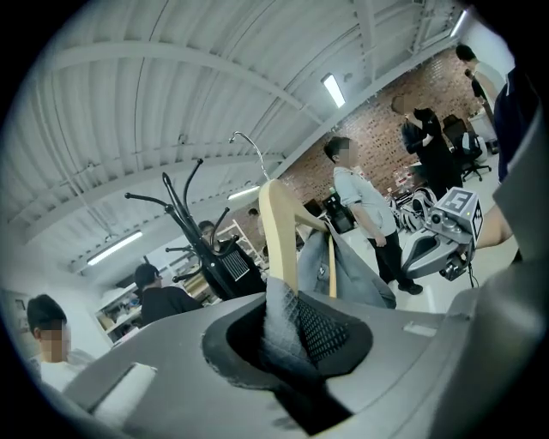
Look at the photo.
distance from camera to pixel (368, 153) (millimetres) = 2323
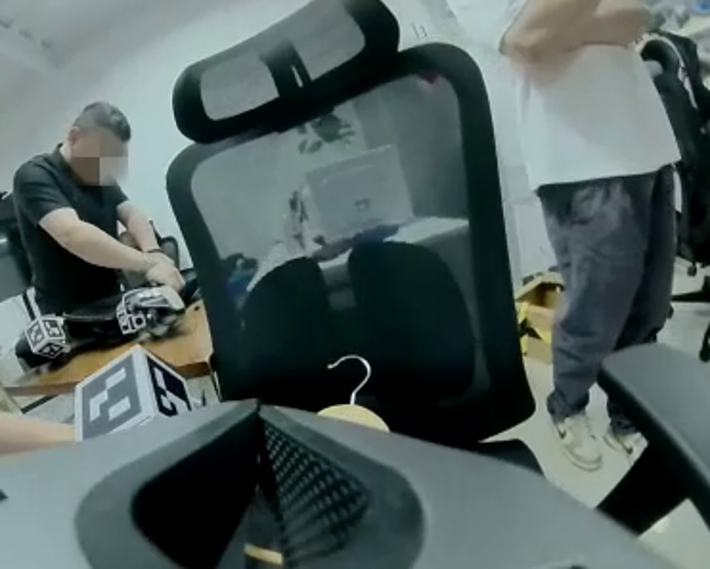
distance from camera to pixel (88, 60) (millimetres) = 1104
